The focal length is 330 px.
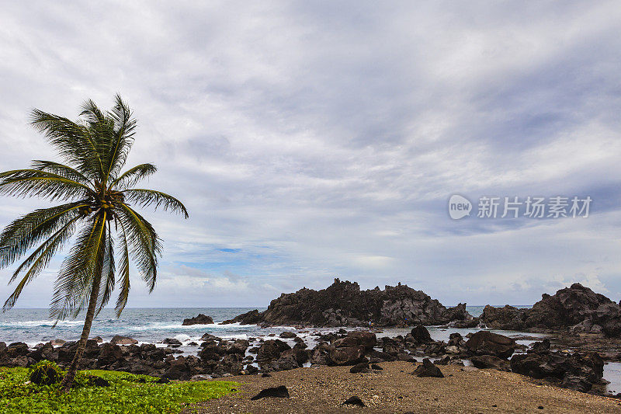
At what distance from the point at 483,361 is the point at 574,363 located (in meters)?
6.33

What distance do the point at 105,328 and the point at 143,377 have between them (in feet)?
227

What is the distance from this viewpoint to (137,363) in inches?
1203

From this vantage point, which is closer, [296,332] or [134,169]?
[134,169]

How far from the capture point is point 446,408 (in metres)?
15.5

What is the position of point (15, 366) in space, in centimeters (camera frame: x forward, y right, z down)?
(2698, -2382, 1283)

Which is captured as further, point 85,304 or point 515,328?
point 515,328

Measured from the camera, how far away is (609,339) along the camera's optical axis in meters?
50.6

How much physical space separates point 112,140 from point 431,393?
22.1 meters

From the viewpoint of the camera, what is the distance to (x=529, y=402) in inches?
669

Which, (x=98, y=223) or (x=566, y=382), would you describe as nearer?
(x=98, y=223)

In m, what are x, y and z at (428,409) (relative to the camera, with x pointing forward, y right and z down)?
(15.22, 5.38, 9.21)

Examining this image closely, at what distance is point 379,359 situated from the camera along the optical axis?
103 feet

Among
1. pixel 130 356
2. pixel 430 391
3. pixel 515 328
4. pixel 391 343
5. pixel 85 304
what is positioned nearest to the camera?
pixel 85 304

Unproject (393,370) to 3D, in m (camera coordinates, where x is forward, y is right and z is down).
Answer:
(26.02, 6.43, 12.73)

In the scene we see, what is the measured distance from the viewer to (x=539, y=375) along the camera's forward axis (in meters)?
24.8

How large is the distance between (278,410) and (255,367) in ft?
50.4

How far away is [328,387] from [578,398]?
44.3ft

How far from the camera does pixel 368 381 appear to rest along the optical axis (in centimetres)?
2181

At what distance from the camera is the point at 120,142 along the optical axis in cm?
1803

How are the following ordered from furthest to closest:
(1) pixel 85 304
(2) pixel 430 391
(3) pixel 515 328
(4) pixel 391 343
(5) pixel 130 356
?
(3) pixel 515 328 → (4) pixel 391 343 → (5) pixel 130 356 → (2) pixel 430 391 → (1) pixel 85 304

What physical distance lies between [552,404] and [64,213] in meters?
26.0

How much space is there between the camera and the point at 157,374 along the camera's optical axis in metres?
26.7
